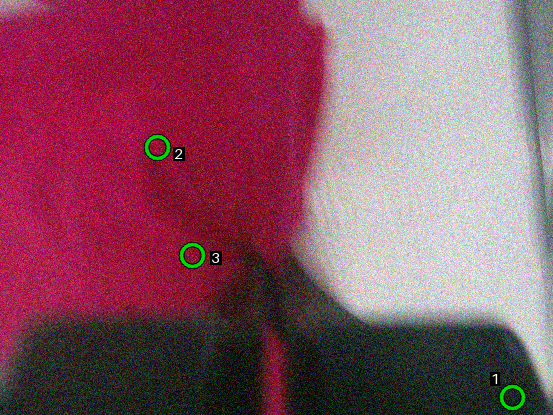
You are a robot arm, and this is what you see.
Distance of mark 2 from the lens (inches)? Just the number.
5.9
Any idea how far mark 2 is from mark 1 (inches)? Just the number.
5.9
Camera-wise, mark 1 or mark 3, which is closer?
mark 1
